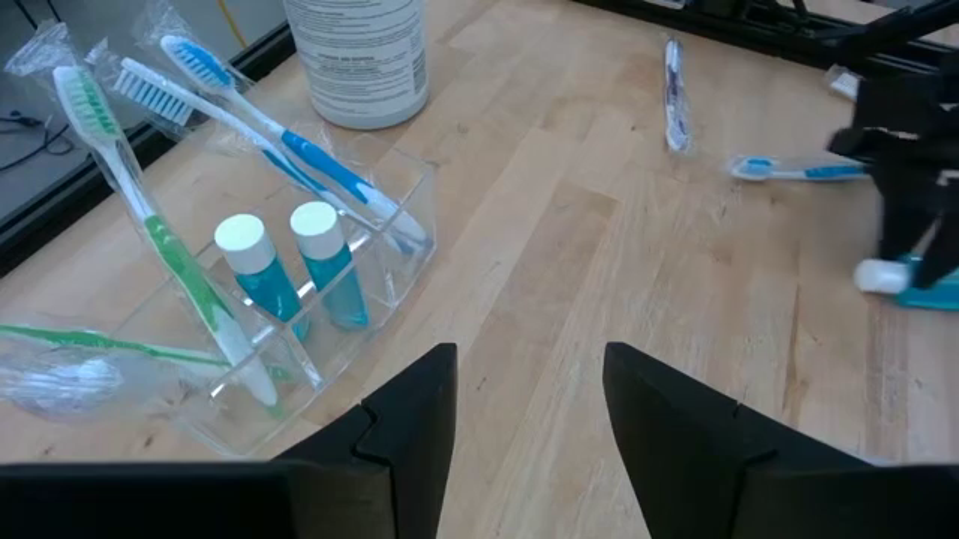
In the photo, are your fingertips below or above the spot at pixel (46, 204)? below
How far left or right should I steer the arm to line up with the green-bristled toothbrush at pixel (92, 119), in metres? 0.167 metres to the left
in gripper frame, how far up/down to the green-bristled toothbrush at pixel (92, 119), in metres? 0.048 metres up
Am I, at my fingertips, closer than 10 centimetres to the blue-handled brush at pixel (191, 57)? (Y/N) N
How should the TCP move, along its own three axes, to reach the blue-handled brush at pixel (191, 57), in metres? 0.143 metres to the left, 0.073 metres up and 0.140 metres forward
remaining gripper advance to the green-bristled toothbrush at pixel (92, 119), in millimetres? 105 millimetres
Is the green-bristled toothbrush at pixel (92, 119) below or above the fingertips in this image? above
